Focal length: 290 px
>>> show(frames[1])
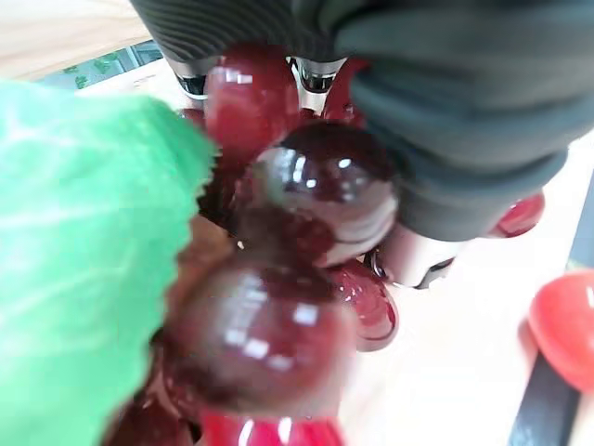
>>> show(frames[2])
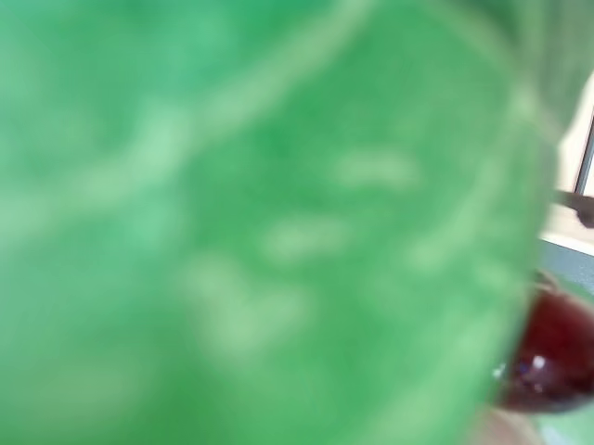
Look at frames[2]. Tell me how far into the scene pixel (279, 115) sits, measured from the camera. about 0.106 metres
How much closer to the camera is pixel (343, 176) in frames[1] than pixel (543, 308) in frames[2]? 0.042 metres
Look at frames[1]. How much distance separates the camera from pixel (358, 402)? about 0.086 metres
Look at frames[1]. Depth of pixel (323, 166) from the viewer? about 0.056 metres
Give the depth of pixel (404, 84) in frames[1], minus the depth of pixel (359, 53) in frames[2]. -0.066 metres
